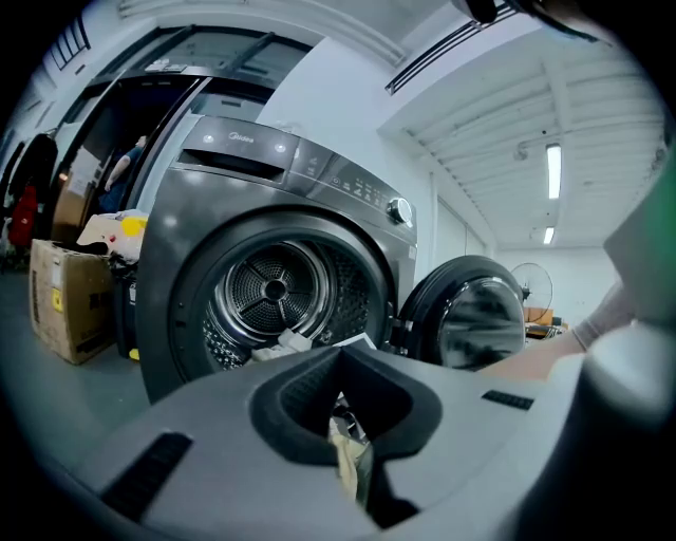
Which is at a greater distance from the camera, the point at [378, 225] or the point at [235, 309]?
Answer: the point at [235, 309]
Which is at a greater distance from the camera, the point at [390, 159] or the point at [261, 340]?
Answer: the point at [390, 159]
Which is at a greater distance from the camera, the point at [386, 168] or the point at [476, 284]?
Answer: the point at [386, 168]
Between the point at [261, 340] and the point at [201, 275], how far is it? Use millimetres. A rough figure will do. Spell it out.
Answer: five hundred forty-eight millimetres
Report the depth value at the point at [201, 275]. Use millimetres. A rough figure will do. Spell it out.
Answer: one hundred ninety-three millimetres
